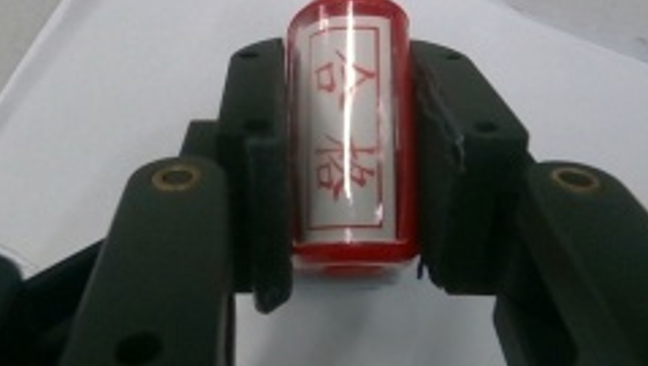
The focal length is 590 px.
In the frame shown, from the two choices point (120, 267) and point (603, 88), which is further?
point (603, 88)

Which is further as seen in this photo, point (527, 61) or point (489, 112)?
point (527, 61)

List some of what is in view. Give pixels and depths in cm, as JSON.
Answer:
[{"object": "red stamp", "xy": [348, 131], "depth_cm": 10.1}]

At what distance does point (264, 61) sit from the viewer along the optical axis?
10.5 cm

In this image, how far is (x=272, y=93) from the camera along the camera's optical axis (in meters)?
0.094

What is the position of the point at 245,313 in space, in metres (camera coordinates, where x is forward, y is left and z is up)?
(0.124, 0.016, -0.027)

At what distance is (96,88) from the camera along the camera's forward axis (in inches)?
5.19

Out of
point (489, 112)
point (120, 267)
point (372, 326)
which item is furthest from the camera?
point (372, 326)

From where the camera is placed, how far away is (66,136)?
0.425ft

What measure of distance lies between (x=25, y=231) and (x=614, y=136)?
0.132 meters

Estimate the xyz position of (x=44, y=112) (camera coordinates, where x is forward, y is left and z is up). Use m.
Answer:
(0.131, 0.063, 0.016)

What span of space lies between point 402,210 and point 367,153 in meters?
0.011

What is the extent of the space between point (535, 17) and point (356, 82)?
64 mm

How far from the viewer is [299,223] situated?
0.329ft

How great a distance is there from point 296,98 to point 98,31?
0.196ft

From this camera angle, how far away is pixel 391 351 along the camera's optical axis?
12.4 centimetres

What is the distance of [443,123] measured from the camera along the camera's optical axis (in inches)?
3.55

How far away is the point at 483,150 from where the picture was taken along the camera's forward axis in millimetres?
83
